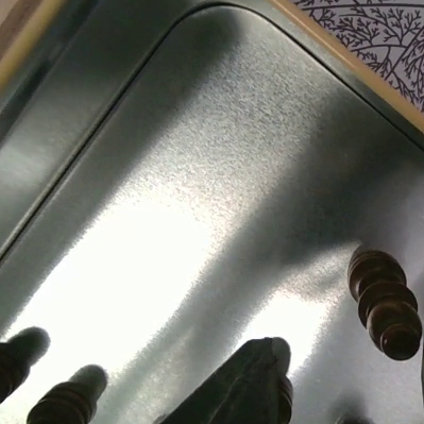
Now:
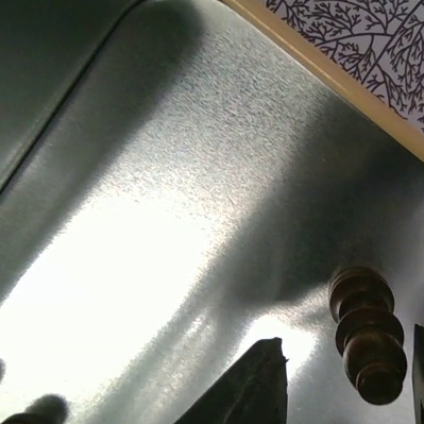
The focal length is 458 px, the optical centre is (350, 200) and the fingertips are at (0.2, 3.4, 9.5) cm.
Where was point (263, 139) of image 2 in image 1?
[292, 136]
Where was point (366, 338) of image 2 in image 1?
[386, 306]
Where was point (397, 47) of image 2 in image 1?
[411, 57]
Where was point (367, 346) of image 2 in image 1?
[387, 312]
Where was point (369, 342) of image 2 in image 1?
[388, 309]
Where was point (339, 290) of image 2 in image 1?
[358, 271]
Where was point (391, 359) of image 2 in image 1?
[409, 321]
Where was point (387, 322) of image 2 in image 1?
[402, 293]
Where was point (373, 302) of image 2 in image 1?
[388, 278]
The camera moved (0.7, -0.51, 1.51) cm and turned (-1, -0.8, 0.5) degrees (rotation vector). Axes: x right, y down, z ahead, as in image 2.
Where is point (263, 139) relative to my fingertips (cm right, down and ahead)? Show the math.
Match in image 1: (292, 136)
Lens distortion: small
Without the rotation = (292, 136) rotated by (1, 0.8, -0.5) degrees = (298, 128)
Parallax in x = 298 − 263 = 35 px
Pixels from centre = 298 − 350 = -52 px
Depth = (focal length × move right − pixels from centre × move ahead) ÷ parallax = (458 × 0.7 − (-52) × 1.51) ÷ 35 = (320.6 − (-78.52)) ÷ 35 = 399.12 ÷ 35 = 11.4 cm
Right of the camera = (x − centre x) × depth ÷ focal length = (263 − 350) × 11.4 ÷ 458 = -2.2 cm
Down from the camera = (y − centre y) × depth ÷ focal length = (139 − 200) × 11.4 ÷ 458 = -1.5 cm
Offset = (right, down, depth) − fingertips = (-2.2, -1.5, 11.4) − (0.2, 3.4, 9.5) = (-2.4, -4.9, 1.9) cm
Is that point where the fingertips would close? no
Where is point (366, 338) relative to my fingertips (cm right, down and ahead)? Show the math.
Match in image 1: (386, 306)
Lens distortion: small
Without the rotation = (386, 306) rotated by (1, 0.8, -0.5) degrees = (393, 297)
Parallax in y = 297 − 338 = -41 px
Pixels from centre = 297 − 200 = 97 px
Depth = (focal length × move down − pixels from centre × move ahead) ÷ parallax = (458 × (-0.51) − 97 × 1.51) ÷ (-41) = (-233.58 − 146.47) ÷ (-41) = -380.05 ÷ (-41) = 9.3 cm
Right of the camera = (x − centre x) × depth ÷ focal length = (366 − 350) × 9.3 ÷ 458 = 0.3 cm
Down from the camera = (y − centre y) × depth ÷ focal length = (338 − 200) × 9.3 ÷ 458 = 2.8 cm
Offset = (right, down, depth) − fingertips = (0.3, 2.8, 9.3) − (0.2, 3.4, 9.5) = (0.1, -0.6, -0.2) cm
Is that point where the fingertips would close? yes
